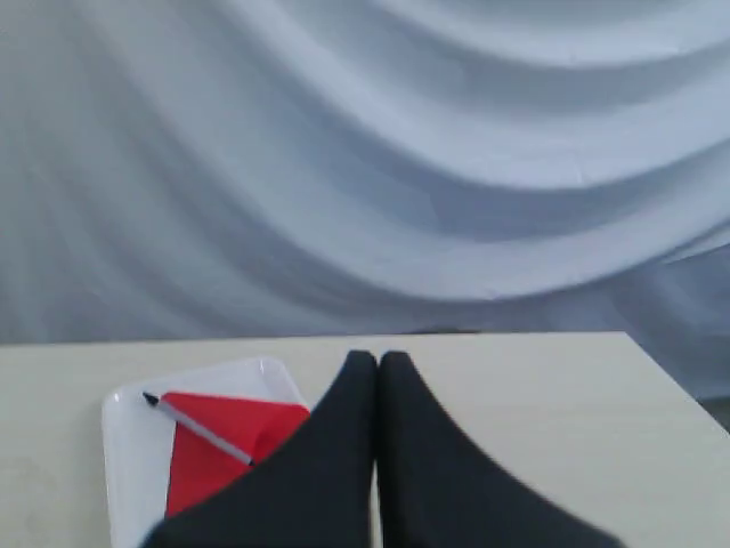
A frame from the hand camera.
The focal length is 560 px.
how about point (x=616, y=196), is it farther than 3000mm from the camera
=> No.
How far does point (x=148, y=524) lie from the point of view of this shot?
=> 479mm.
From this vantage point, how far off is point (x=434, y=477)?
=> 71mm.
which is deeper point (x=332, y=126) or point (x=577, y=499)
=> Point (x=332, y=126).
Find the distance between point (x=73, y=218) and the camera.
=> 1200mm.
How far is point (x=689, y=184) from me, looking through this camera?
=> 1231mm.
